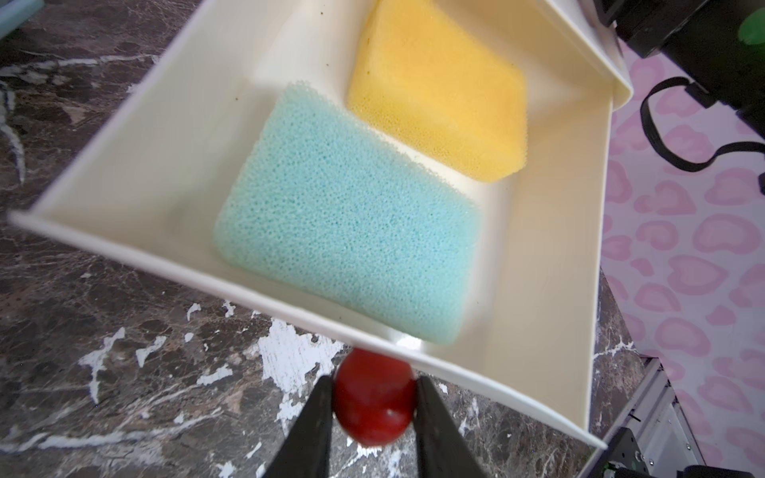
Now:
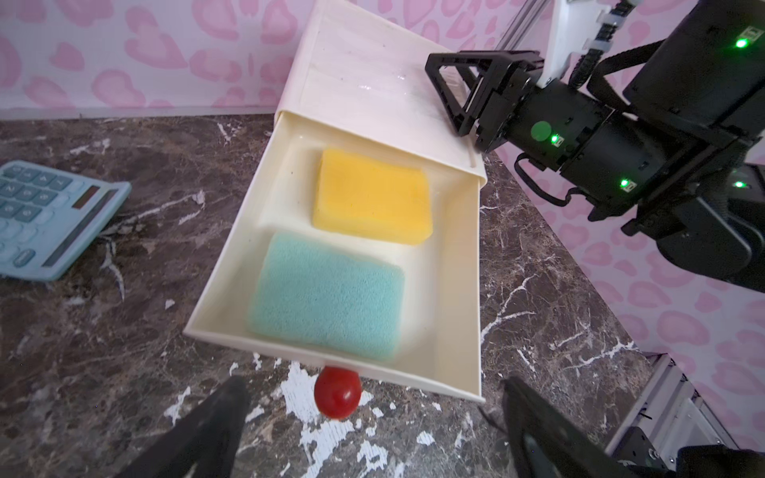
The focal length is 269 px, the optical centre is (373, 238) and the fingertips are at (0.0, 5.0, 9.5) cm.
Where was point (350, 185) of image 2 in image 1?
[421, 49]
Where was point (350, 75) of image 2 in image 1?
out of view
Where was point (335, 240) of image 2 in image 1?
[382, 136]
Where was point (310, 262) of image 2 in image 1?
[347, 156]
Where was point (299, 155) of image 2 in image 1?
out of view
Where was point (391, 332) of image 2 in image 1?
[455, 303]
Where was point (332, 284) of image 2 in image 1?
[377, 204]
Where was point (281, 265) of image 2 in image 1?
[296, 146]
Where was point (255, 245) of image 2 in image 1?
[244, 111]
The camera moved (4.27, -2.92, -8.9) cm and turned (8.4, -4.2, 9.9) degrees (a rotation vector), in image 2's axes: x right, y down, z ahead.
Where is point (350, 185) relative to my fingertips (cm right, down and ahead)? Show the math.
In image 1: (421, 49)
Lens distortion: small
With the camera's turn undone = (421, 49) rotated by (-8.4, 4.2, -9.9) degrees = (409, 95)
Parallax in y = 95 - 185 = -90 px
Pixels from centre = 95 - 238 = -143 px
Depth = (focal length * move down - pixels from centre * move ahead) / parallax = (269 * (-2.92) - (-143) * (-8.9)) / (-90) = (-785.48 - 1272.7) / (-90) = -2058.18 / (-90) = 22.9 cm
Right of the camera ≈ -2.0 cm
Down from the camera ≈ -4.3 cm
From the fingertips = (right, down, depth) - fingertips = (-2.0, -4.3, 22.9) - (0.0, 5.0, 9.5) = (-2.0, -9.3, 13.4) cm
Between the fingers? no
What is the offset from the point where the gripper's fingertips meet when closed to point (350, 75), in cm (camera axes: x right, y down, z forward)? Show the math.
In image 1: out of view, so can't triangulate
Depth by eye ≈ 24.4 cm
Right of the camera ≈ -2.1 cm
Down from the camera ≈ -13.9 cm
From the fingertips = (right, down, depth) - fingertips = (-2.1, -13.9, 24.4) - (0.0, 5.0, 9.5) = (-2.1, -18.9, 14.9) cm
Between the fingers? no
